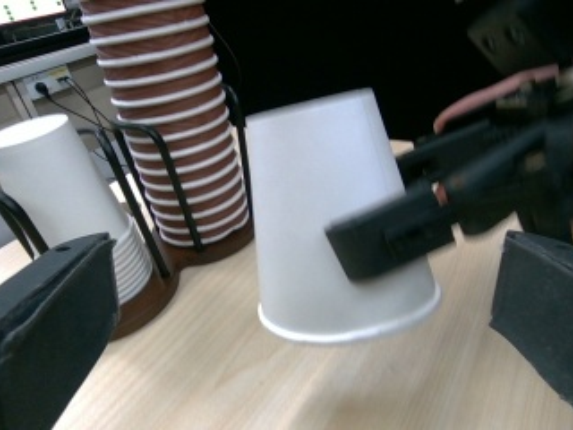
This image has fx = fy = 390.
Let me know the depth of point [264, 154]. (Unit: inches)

I'd say 6.2 in.

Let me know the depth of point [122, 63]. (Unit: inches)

I'd say 10.2 in.

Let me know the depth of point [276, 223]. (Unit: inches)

I'd say 6.3 in.

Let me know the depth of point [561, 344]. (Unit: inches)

I'd say 2.9 in.

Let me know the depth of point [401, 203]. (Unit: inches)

I'd say 5.2 in.

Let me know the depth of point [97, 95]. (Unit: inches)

I'd say 60.1 in.

